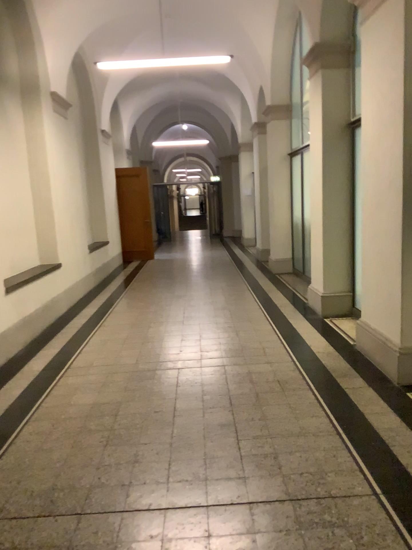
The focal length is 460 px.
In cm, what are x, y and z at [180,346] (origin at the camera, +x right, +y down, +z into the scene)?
(-26, 72, 451)

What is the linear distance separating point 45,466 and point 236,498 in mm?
1111

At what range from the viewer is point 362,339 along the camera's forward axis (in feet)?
13.1

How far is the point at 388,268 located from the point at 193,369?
1791 mm

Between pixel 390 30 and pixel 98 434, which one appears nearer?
pixel 98 434

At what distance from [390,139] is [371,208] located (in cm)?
57

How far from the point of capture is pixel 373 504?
6.91 feet

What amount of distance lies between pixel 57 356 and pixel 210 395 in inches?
68.8

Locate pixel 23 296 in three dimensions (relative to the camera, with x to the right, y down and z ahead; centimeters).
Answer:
(-196, 25, 488)

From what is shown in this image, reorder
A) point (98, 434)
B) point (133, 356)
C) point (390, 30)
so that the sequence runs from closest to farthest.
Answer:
1. point (98, 434)
2. point (390, 30)
3. point (133, 356)

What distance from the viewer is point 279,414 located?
9.90 ft

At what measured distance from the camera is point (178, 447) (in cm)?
269

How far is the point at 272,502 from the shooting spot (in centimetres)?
216

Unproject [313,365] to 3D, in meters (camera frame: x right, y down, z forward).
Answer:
(0.89, 0.77, 3.83)

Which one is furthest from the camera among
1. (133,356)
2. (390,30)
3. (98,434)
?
(133,356)

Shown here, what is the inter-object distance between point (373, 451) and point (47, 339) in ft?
11.5

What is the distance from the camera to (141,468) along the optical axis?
249 cm

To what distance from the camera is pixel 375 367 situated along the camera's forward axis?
145 inches

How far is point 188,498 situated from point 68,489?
2.08 feet

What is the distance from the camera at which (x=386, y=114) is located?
3393 mm

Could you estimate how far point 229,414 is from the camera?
10.0ft
